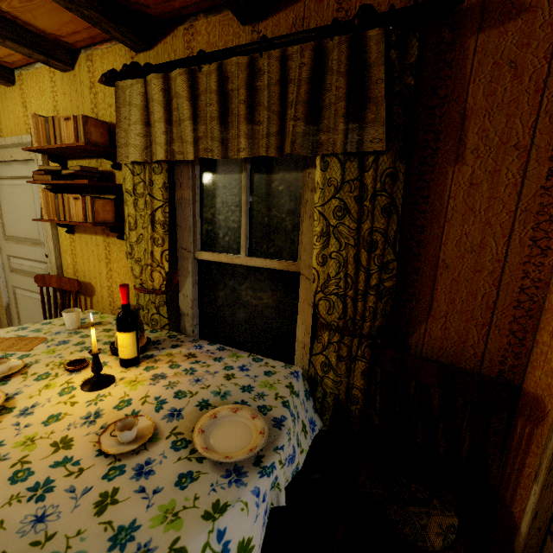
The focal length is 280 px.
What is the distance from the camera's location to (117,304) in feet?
8.18

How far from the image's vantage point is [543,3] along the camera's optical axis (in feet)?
3.55

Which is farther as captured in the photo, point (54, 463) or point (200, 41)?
point (200, 41)

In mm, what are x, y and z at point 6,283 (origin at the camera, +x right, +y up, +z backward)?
(-3290, -89, -3369)

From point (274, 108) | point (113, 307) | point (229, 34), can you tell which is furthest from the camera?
point (113, 307)

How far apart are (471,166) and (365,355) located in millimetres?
1041

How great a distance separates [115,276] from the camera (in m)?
2.43

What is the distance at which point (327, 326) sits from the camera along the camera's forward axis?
1.56 m

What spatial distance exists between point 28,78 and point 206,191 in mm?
2073

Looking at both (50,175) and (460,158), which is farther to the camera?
(50,175)

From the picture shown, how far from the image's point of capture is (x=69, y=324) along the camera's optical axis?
1986mm

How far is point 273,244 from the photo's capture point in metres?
1.82

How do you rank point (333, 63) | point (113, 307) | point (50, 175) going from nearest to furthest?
point (333, 63) < point (50, 175) < point (113, 307)

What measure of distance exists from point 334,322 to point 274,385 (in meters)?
0.47

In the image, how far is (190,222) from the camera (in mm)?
1984

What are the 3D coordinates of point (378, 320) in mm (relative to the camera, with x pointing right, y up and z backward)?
(531, -226, -1433)

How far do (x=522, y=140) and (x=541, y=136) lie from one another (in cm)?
6

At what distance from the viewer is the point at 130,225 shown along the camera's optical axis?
1.99 meters

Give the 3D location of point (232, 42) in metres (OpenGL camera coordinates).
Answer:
(-0.26, 1.37, -1.62)

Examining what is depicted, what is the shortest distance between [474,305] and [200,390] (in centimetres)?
143

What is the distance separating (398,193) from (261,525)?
1412 millimetres

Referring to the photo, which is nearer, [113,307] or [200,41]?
[200,41]

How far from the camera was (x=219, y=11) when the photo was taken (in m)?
1.62
